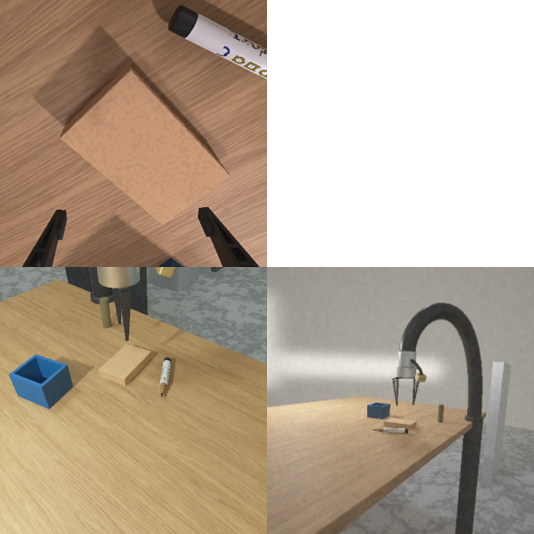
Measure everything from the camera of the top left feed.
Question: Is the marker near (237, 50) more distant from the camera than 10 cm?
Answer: Yes

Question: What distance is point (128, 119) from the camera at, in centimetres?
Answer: Roughly 19.1 cm.

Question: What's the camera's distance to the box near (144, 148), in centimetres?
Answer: Its depth is about 20.2 cm.

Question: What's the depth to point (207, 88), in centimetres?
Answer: 20.9 cm, roughly.

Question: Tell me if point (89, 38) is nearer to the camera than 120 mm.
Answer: No

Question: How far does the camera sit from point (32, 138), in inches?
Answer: Looks like 8.5 in.

